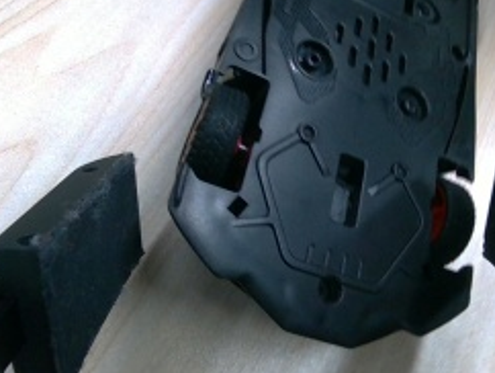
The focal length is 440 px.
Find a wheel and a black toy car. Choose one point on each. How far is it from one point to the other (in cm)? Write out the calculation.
Wheel: pixel (217, 128), depth ~ 7.7 cm
Black toy car: pixel (324, 216), depth ~ 7.6 cm
Gap across the image ~ 2.4 cm
Depth gap = 7.7 - 7.6 = 0.1 cm
Total distance = sqrt(gap across the image**2 + depth gap**2) = sqrt(2.4**2 + 0.1**2) = 2.4 cm
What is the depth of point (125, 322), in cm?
10.0
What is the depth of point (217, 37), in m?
0.144
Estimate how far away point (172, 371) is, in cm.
9.7
